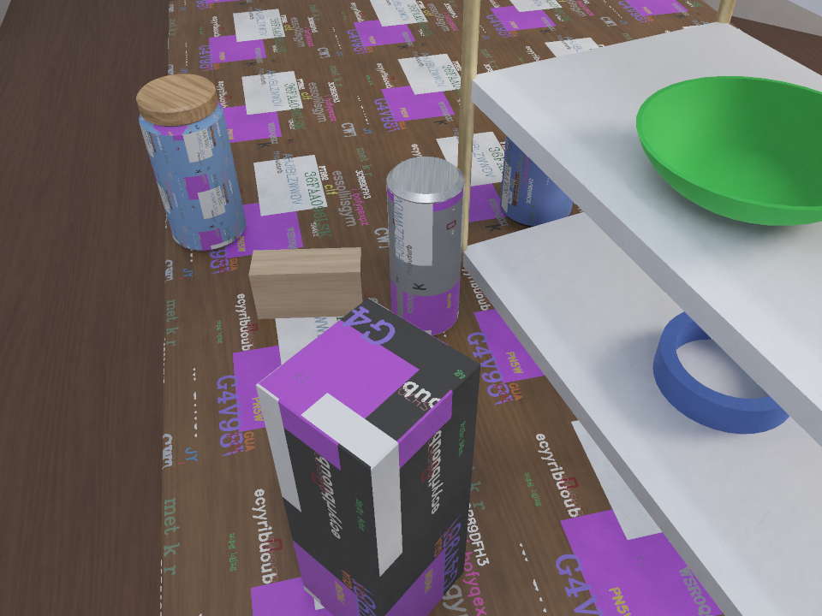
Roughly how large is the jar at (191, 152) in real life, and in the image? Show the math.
True size ≈ 14.6 cm
Edge pixels: (169, 75), (219, 248)
Size in pixels = √((219 − 169)² + (248 − 75)²) = 180 px
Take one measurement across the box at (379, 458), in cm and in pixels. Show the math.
True size ≈ 9.6 cm
Edge pixels: (271, 450), (472, 466)
Size in pixels = √((472 − 271)² + (466 − 450)²) = 202 px
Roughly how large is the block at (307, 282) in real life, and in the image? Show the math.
True size ≈ 8.6 cm
Edge pixels: (251, 284), (363, 281)
Size in pixels = √((363 − 251)² + (284 − 281)²) = 112 px
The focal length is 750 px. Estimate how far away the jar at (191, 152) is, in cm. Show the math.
Depth = focal length × true size / size in pixels = 750 × 14.6 / 180 = 60.8 cm
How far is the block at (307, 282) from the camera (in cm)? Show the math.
Depth = focal length × true size / size in pixels = 750 × 8.6 / 112 = 57.6 cm
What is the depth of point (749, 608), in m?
0.41
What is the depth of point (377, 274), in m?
0.64
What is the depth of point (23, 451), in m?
1.40
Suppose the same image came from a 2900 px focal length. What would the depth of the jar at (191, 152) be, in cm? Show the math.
Depth = focal length × true size / size in pixels = 2900 × 14.6 / 180 = 235.2 cm
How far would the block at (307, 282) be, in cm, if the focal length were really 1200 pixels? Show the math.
Depth = focal length × true size / size in pixels = 1200 × 8.6 / 112 = 92.1 cm
